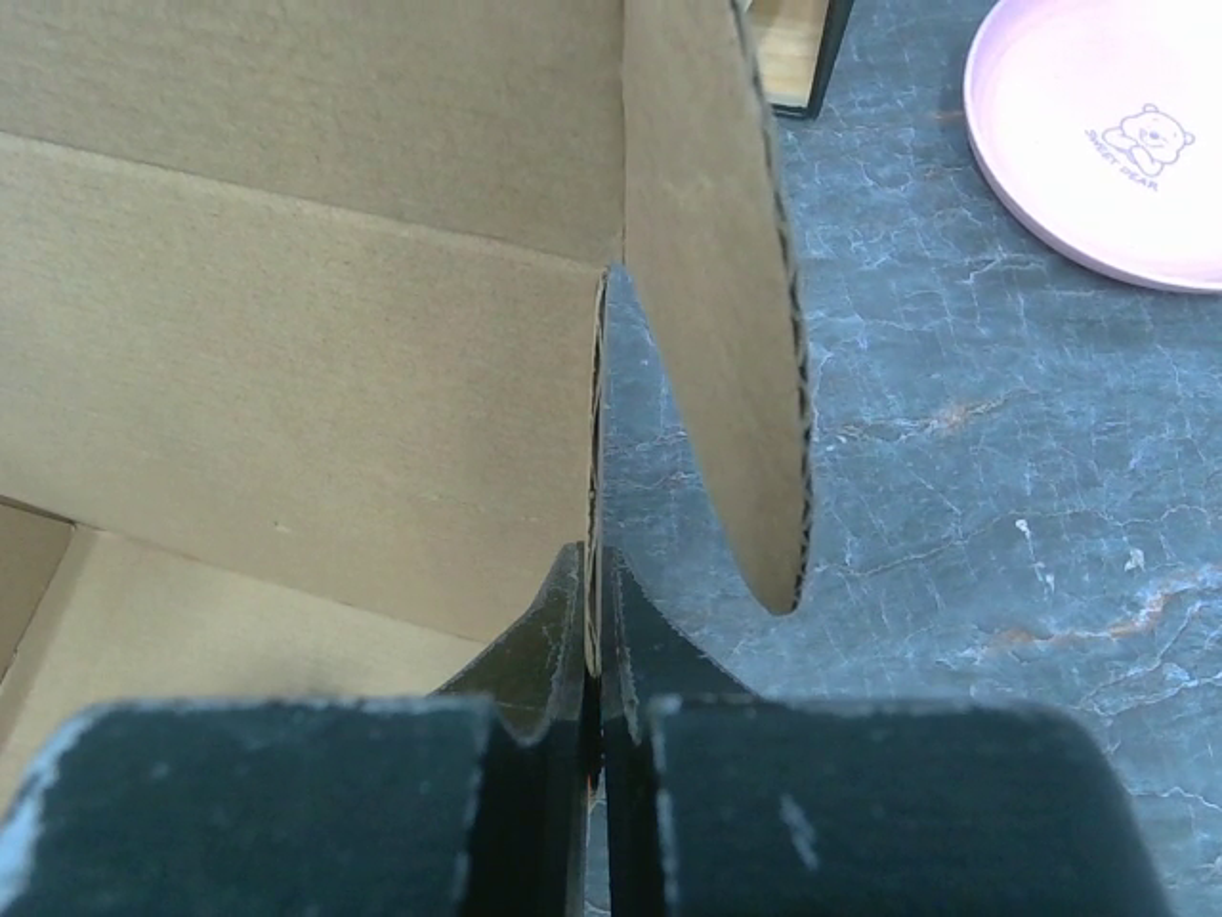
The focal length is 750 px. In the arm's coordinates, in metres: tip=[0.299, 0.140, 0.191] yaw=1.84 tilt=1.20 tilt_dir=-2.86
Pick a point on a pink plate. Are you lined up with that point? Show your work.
Pink plate: at (1093, 96)
Where the gripper would land if it went straight down: (623, 646)
Error right in the picture ~ 0.245 m
Error up in the picture ~ 0.269 m
Picture right, in the arm's axes = (cos(yaw), sin(yaw)) = (cos(1.84), sin(1.84)) = (-0.266, 0.964)
Picture up, in the arm's axes = (-sin(yaw), cos(yaw)) = (-0.964, -0.266)
Move = error right * picture right + error up * picture up = 0.245 * (-0.266, 0.964) + 0.269 * (-0.964, -0.266) = (-0.324, 0.165) m
New position = tip + move = (0.299, 0.140) + (-0.324, 0.165) = (-0.025, 0.305) m
Distance to move = sqrt((-0.324)**2 + 0.165**2) = 0.364 m
Lined up (within 0.02 m)? 0.364 >= 0.02, so no
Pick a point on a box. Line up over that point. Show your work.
Box: at (312, 234)
Where the gripper would land if it went straight down: (623, 646)
Error right in the picture ~ -0.044 m
Error up in the picture ~ 0.046 m
Picture right, in the arm's axes = (cos(yaw), sin(yaw)) = (cos(1.84), sin(1.84)) = (-0.266, 0.964)
Picture up, in the arm's axes = (-sin(yaw), cos(yaw)) = (-0.964, -0.266)
Move = error right * picture right + error up * picture up = -0.044 * (-0.266, 0.964) + 0.046 * (-0.964, -0.266) = (-0.033, -0.055) m
New position = tip + move = (0.299, 0.140) + (-0.033, -0.055) = (0.266, 0.085) m
Distance to move = sqrt((-0.033)**2 + (-0.055)**2) = 0.064 m
Lined up before moving (within 0.02 m)? 0.064 >= 0.02, so no
